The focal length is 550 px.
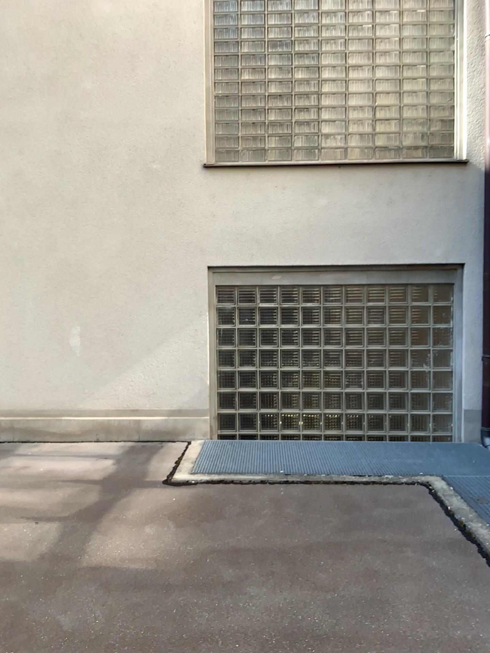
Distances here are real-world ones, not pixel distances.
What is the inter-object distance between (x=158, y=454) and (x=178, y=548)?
181 cm

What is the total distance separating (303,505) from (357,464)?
96 cm

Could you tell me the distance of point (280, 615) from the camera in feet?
7.84

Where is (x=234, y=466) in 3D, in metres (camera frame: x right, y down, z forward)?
(-0.09, 1.16, 4.45)

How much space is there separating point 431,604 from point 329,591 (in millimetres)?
454

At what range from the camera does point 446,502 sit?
11.9 feet

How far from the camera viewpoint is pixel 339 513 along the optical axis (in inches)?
138

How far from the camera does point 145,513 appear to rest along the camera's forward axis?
3543 millimetres

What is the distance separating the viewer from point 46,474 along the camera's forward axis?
4.27m

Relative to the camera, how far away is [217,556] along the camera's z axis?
294 cm

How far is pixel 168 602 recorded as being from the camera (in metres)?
2.51

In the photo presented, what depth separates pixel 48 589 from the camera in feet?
8.62

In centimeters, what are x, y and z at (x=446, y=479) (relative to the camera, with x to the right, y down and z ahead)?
(149, 115, 406)

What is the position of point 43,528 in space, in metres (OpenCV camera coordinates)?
(-1.22, 1.23, 3.31)

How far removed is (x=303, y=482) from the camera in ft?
13.5
